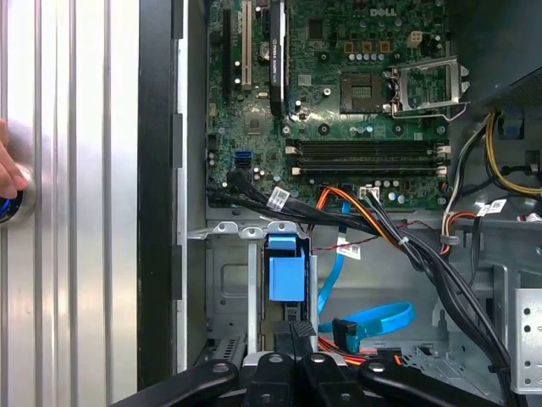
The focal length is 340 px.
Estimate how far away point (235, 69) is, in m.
0.344
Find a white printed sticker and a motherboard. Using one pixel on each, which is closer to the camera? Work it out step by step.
White printed sticker: pixel (279, 197), depth ≈ 27.2 cm
Motherboard: pixel (328, 89), depth ≈ 34.1 cm
Compare the depths: 27.2 < 34.1
Closer to the camera: white printed sticker
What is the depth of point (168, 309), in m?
0.190
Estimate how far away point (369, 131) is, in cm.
33.5
